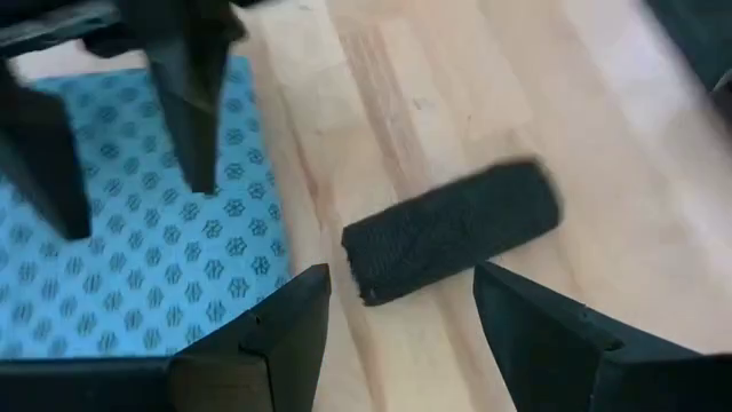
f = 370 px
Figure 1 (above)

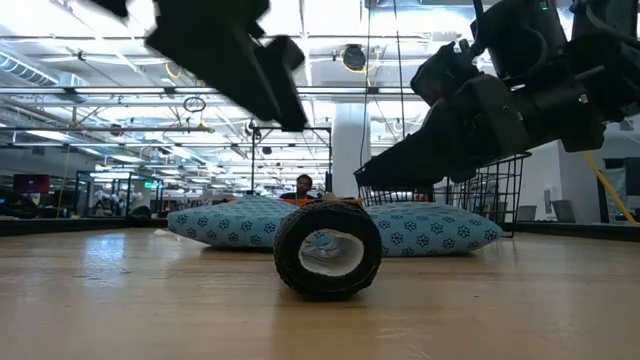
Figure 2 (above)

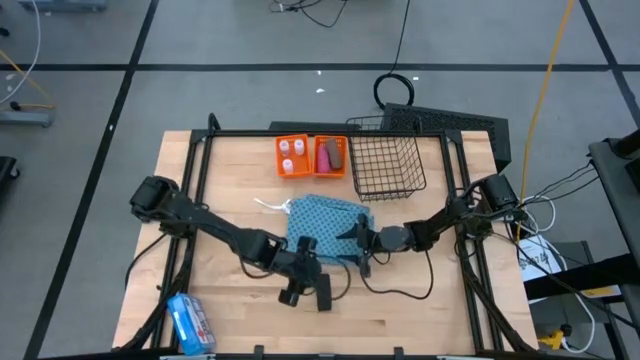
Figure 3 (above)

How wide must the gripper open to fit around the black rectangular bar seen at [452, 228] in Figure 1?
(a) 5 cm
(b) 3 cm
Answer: (a) 5 cm
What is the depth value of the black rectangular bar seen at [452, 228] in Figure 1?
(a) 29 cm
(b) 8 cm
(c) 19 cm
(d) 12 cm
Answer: (c) 19 cm
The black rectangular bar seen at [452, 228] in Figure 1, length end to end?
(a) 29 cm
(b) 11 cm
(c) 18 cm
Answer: (b) 11 cm
